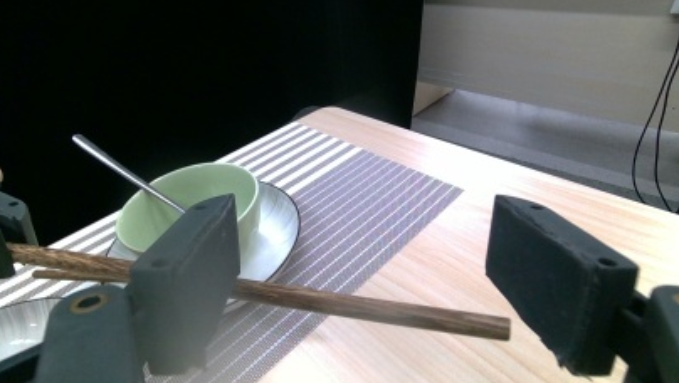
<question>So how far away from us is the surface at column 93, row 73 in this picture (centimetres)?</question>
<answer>Depth: 108.1 centimetres.</answer>
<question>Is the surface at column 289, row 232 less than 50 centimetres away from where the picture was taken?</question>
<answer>Yes</answer>
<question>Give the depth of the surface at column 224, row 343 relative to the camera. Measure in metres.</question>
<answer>Somewhere near 0.283 metres.</answer>
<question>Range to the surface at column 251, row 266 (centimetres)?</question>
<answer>33.6 centimetres, roughly.</answer>
